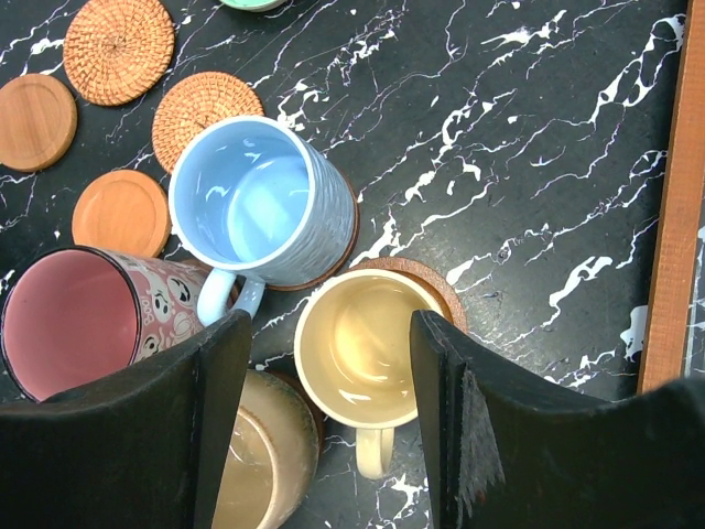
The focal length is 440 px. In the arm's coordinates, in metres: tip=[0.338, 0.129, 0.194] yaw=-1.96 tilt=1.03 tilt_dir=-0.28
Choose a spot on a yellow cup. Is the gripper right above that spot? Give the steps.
Yellow cup: at (350, 342)
Where the gripper would land: (378, 322)
Offset right in the image ≈ -0.020 m
Offset up in the image ≈ -0.014 m
Image right, in the arm's axes = (cos(yaw), sin(yaw)) = (cos(-1.96), sin(-1.96)) = (-0.379, -0.925)
Image up, in the arm's axes = (-sin(yaw), cos(yaw)) = (0.925, -0.379)
Move = offset right × image right + offset up × image up = -0.020 × (-0.379, -0.925) + (-0.014) × (0.925, -0.379) = (-0.005, 0.024) m
Target = tip + move = (0.338, 0.129) + (-0.005, 0.024) = (0.333, 0.153) m
Length of the move = √((-0.005)² + 0.024²) = 0.025 m
Lined up (within 0.02 m)? 0.025 ≥ 0.02, so no
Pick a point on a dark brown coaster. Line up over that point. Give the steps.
Dark brown coaster: at (434, 283)
Where the gripper would land: (378, 322)
Offset right in the image ≈ 0.040 m
Offset up in the image ≈ 0.026 m
Image right, in the arm's axes = (cos(yaw), sin(yaw)) = (cos(-1.96), sin(-1.96)) = (-0.379, -0.925)
Image up, in the arm's axes = (-sin(yaw), cos(yaw)) = (0.925, -0.379)
Move = offset right × image right + offset up × image up = 0.040 × (-0.379, -0.925) + 0.026 × (0.925, -0.379) = (0.009, -0.047) m
Target = tip + move = (0.338, 0.129) + (0.009, -0.047) = (0.347, 0.082) m
Length of the move = √(0.009² + (-0.047)²) = 0.048 m
Already lined up (within 0.02 m)? 0.048 ≥ 0.02, so no
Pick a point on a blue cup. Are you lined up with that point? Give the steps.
Blue cup: at (262, 208)
Where the gripper would land: (378, 322)
Offset right in the image ≈ -0.086 m
Offset up in the image ≈ 0.086 m
Image right, in the arm's axes = (cos(yaw), sin(yaw)) = (cos(-1.96), sin(-1.96)) = (-0.379, -0.925)
Image up, in the arm's axes = (-sin(yaw), cos(yaw)) = (0.925, -0.379)
Move = offset right × image right + offset up × image up = -0.086 × (-0.379, -0.925) + 0.086 × (0.925, -0.379) = (0.112, 0.047) m
Target = tip + move = (0.338, 0.129) + (0.112, 0.047) = (0.450, 0.176) m
Length of the move = √(0.112² + 0.047²) = 0.121 m
Lined up (within 0.02 m)? 0.121 ≥ 0.02, so no
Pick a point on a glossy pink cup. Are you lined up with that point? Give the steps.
Glossy pink cup: at (89, 311)
Where the gripper would land: (378, 322)
Offset right in the image ≈ -0.174 m
Offset up in the image ≈ 0.007 m
Image right, in the arm's axes = (cos(yaw), sin(yaw)) = (cos(-1.96), sin(-1.96)) = (-0.379, -0.925)
Image up, in the arm's axes = (-sin(yaw), cos(yaw)) = (0.925, -0.379)
Move = offset right × image right + offset up × image up = -0.174 × (-0.379, -0.925) + 0.007 × (0.925, -0.379) = (0.072, 0.158) m
Target = tip + move = (0.338, 0.129) + (0.072, 0.158) = (0.410, 0.287) m
Length of the move = √(0.072² + 0.158²) = 0.174 m
Lined up (within 0.02 m)? 0.174 ≥ 0.02, so no
